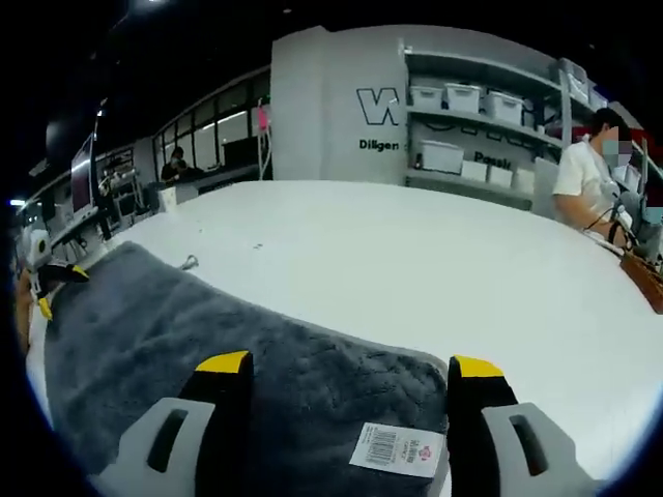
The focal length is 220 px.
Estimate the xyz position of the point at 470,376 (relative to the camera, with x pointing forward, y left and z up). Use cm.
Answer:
(7.6, -5.7, -5.3)

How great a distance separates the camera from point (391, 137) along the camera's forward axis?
6.874ft

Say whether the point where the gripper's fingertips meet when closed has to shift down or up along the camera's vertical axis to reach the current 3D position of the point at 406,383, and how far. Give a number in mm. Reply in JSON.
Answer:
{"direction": "down", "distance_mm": 31}

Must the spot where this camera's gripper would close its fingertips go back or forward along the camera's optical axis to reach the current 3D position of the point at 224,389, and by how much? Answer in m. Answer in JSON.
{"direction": "back", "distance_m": 0.058}

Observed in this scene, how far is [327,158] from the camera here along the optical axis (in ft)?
7.969

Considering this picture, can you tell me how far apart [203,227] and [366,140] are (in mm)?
2253

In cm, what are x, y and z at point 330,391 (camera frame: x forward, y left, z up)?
(12.7, 0.8, -8.9)

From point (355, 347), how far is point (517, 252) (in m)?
0.349

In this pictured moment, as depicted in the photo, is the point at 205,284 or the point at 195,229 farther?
the point at 195,229

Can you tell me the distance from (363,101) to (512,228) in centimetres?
231.3

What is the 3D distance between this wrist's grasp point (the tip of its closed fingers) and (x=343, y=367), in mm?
31

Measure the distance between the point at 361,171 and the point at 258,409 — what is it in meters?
2.545

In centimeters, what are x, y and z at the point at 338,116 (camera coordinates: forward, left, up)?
(215.4, 5.7, 164.6)

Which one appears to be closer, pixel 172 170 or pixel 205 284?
pixel 205 284

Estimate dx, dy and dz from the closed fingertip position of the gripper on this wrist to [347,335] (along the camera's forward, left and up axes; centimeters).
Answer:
(4.5, 0.8, -0.8)

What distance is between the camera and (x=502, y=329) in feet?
0.542

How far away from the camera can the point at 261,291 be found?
230 mm

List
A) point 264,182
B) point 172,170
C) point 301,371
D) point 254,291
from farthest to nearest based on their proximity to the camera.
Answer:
1. point 172,170
2. point 264,182
3. point 254,291
4. point 301,371

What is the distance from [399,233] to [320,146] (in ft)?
7.554

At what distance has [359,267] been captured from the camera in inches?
10.72

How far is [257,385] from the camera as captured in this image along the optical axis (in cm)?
12.7

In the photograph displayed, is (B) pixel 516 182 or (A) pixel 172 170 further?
(A) pixel 172 170

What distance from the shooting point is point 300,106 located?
208.1cm

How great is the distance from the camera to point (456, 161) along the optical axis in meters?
1.655

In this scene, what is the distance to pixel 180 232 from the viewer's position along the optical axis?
413 millimetres

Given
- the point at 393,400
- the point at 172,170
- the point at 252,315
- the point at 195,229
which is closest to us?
the point at 393,400

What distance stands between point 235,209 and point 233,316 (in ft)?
1.458
